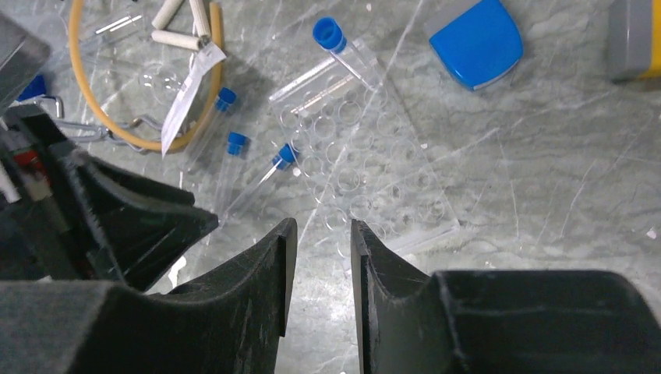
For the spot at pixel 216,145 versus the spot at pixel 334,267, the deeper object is the spot at pixel 216,145.
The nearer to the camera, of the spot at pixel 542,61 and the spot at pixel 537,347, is the spot at pixel 537,347.
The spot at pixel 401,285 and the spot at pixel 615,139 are 0.191 m apart.
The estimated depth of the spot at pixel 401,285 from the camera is 0.076 m.
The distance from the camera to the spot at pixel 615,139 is 0.191 m.
